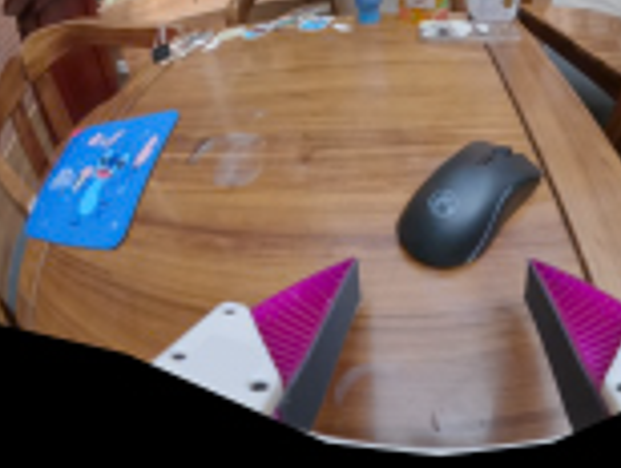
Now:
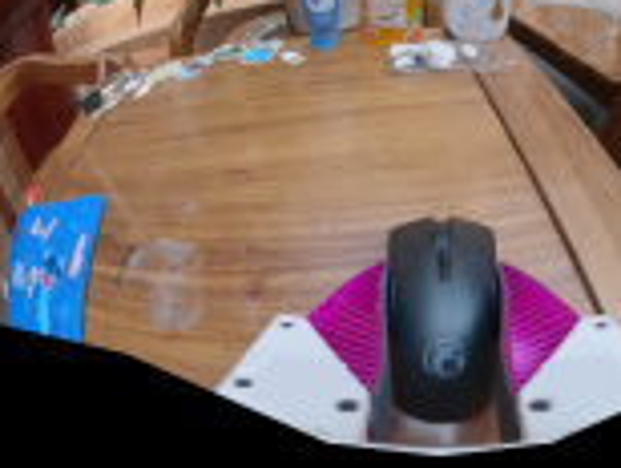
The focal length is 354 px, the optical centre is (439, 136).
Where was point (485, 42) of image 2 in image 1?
[497, 22]
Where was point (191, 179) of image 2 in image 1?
[260, 99]
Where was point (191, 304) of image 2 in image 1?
[252, 169]
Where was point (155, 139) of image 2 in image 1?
[226, 76]
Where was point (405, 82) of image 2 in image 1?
[430, 47]
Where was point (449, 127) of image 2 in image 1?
[459, 75]
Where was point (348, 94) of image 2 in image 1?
[386, 52]
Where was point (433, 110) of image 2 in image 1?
[449, 65]
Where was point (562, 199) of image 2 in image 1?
[537, 122]
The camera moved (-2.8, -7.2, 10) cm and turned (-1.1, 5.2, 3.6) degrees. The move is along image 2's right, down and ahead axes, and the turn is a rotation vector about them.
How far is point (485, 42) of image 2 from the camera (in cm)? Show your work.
Same point in image 1: (497, 22)
Lens distortion: small
With the camera's turn undone = (497, 22) rotated by (1.1, -5.2, -3.6) degrees = (457, 13)
Parallax in y = 13 - 42 = -29 px
Pixels from centre = 13 - 136 = -123 px
Depth = (focal length * move down - pixels from centre * move ahead) / parallax = (354 * (-7.2) - (-123) * 10) / (-29) = (-2548.8 - (-1230)) / (-29) = -1318.8 / (-29) = 45.5 cm
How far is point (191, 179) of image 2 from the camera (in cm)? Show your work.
Same point in image 1: (260, 99)
Lens distortion: too large to triangulate
Depth by eye ~ 24.6 cm
